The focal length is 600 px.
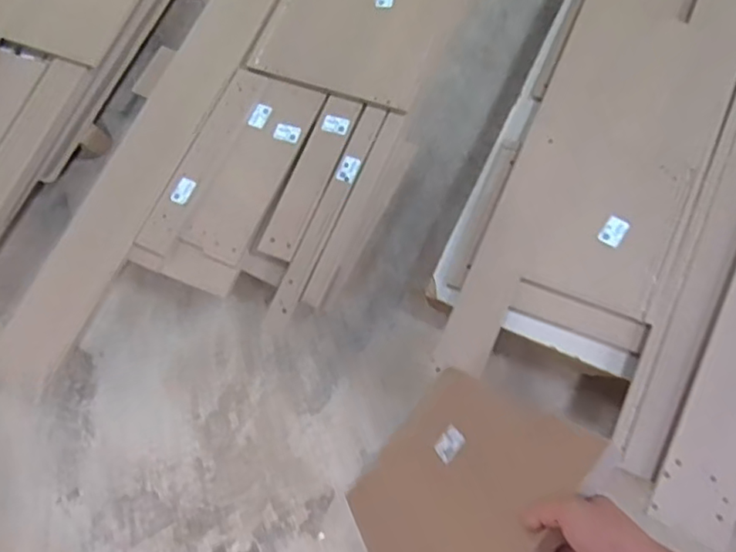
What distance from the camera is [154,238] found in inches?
53.44

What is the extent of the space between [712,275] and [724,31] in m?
0.61

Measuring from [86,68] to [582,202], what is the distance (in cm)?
125.3

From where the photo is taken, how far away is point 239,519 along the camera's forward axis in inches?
52.15

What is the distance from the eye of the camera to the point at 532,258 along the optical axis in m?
1.26

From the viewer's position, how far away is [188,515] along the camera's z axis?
1.34 metres

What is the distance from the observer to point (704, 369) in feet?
3.73

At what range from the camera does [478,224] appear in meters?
1.31

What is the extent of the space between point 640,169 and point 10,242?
62.24 inches

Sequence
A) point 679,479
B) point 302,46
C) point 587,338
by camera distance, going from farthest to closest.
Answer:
1. point 302,46
2. point 587,338
3. point 679,479

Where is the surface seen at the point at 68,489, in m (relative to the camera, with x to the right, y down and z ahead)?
(-0.696, 0.496, 1.392)

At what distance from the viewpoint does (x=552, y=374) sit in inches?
52.18

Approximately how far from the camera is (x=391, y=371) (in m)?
1.38

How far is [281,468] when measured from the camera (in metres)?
1.34

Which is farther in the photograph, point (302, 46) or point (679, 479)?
point (302, 46)

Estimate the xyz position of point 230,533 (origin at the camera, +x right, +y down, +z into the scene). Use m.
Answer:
(-0.303, 0.568, 1.319)

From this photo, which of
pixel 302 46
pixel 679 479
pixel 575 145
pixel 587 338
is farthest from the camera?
pixel 302 46

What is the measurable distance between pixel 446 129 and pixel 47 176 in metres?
1.03

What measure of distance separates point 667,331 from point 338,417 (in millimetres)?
712

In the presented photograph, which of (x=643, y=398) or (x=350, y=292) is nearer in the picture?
(x=643, y=398)

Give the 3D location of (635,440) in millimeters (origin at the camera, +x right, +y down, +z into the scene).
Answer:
(494, 304, 1107)

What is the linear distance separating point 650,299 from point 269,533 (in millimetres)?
941

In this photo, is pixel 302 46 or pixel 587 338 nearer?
pixel 587 338
